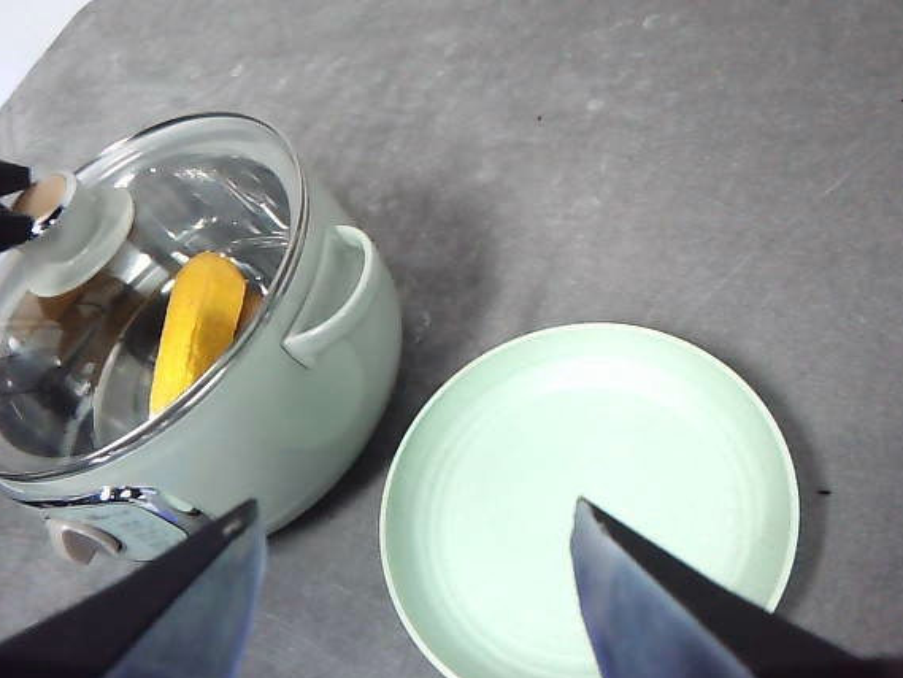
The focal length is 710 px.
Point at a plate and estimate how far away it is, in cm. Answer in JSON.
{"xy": [613, 413], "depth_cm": 38.3}
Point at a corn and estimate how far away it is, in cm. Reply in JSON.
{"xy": [207, 297], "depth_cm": 44.4}
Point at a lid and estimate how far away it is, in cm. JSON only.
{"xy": [54, 342], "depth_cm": 47.1}
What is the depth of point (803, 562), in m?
0.32
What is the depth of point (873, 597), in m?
0.30
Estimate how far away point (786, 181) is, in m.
0.42
